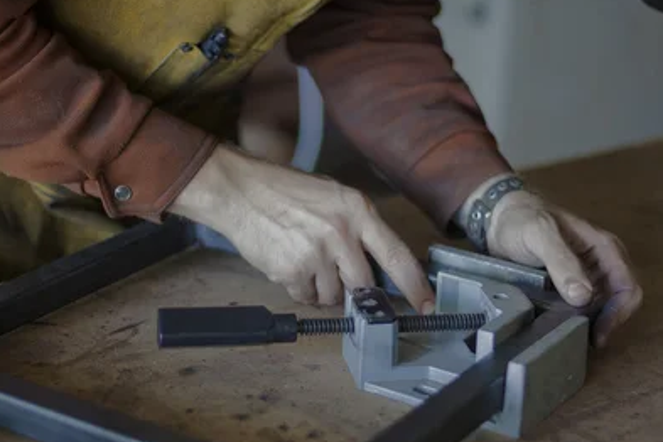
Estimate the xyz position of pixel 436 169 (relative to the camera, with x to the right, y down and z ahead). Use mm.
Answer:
(107, -53, 1195)

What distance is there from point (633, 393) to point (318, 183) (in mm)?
320

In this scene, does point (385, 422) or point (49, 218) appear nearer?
point (385, 422)

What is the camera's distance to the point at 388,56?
4.16 ft

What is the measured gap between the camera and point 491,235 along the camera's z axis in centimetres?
112

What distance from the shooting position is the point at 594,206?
4.43 ft

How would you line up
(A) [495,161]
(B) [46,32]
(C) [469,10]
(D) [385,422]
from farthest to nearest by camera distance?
(C) [469,10], (A) [495,161], (B) [46,32], (D) [385,422]

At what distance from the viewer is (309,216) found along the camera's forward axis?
1.00 metres

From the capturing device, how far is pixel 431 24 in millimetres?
1313

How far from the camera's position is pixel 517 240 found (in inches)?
42.4

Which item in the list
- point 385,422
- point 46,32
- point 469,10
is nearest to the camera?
point 385,422

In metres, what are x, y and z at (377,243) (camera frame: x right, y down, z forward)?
(0.04, 0.02, 1.00)

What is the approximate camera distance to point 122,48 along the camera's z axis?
3.62 feet

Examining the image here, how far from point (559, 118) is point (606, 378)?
204cm

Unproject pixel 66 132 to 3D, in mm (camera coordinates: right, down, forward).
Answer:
(-220, -74, 965)

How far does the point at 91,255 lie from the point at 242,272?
0.49 feet

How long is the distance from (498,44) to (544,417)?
2011mm

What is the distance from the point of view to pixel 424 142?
47.7 inches

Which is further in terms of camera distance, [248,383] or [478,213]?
[478,213]

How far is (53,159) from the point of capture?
980mm

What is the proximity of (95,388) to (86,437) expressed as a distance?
0.40 ft

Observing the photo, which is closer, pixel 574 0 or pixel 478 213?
pixel 478 213

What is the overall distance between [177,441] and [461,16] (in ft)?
7.40
